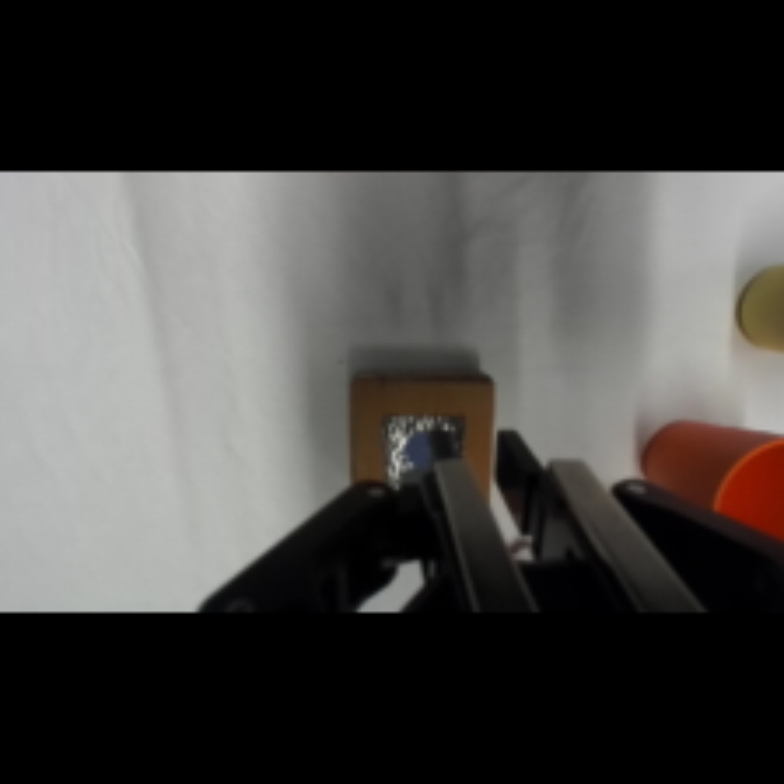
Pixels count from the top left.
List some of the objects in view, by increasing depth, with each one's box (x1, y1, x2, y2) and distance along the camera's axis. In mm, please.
1. brown wooden block: [350, 374, 494, 497]; 252 mm
2. orange cup: [644, 420, 784, 542]; 281 mm

